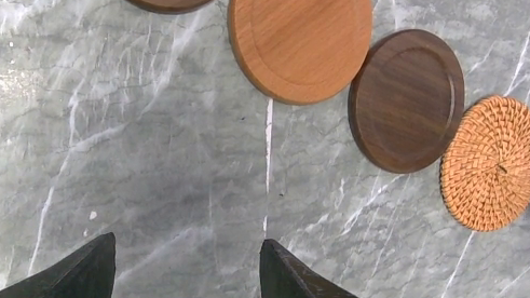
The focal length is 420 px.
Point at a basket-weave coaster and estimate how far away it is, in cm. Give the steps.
Pixel: (491, 166)
Endpoints: (464, 224), (524, 104)
Size in the image = √((524 - 464)² + (224 - 104)²) = 134 px
Actual size ≈ 9.7 cm
Depth = focal length · actual size / size in the image = 420 · 9.7 / 134 = 30.4 cm
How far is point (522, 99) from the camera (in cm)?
30.8
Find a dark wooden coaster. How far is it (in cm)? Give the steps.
Pixel: (407, 90)
Endpoints: (406, 30), (406, 172)
Size in the image = 172 - 30 = 142 px
Actual size ≈ 8.8 cm
Depth = focal length · actual size / size in the image = 420 · 8.8 / 142 = 26.0 cm
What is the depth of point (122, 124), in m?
0.217
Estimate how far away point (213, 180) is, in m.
0.239
